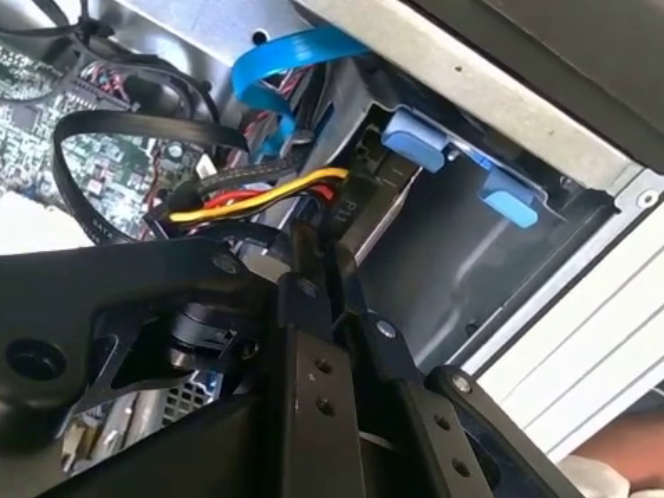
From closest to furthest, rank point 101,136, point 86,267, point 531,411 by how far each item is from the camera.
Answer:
point 86,267 → point 101,136 → point 531,411

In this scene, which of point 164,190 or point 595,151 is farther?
point 164,190

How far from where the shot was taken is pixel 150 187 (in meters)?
0.289

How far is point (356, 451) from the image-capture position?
75 mm

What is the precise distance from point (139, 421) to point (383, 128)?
186mm

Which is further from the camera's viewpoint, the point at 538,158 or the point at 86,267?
the point at 538,158

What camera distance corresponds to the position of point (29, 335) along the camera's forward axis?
2.65 inches

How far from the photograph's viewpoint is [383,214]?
0.152 meters

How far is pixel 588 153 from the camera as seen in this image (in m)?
0.135

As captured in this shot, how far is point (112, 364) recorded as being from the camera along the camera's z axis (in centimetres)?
9.1

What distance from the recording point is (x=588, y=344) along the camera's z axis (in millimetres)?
406

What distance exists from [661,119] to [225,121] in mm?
203

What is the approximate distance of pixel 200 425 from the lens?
0.247 ft

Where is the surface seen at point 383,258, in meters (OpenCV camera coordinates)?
(0.023, 0.005, 0.258)

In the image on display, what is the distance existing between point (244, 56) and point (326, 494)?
10.3cm

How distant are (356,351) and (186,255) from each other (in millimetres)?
40

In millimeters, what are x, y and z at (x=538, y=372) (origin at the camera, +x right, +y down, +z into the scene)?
(154, 93, 416)
